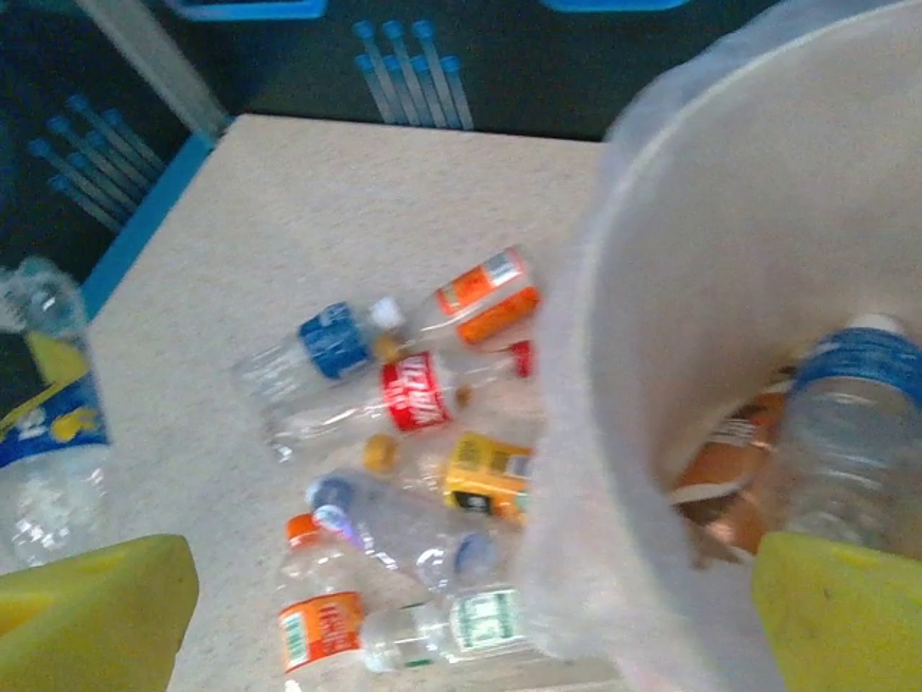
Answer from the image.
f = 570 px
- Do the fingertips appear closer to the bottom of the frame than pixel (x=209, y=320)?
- Yes
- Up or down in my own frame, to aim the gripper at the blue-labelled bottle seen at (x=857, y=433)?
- Down
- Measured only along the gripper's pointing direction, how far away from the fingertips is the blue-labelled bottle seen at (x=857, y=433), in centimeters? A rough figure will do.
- 15 centimeters
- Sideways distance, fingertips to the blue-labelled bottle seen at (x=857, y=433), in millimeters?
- Right: 181 millimeters
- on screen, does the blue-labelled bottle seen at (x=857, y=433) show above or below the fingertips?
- Above
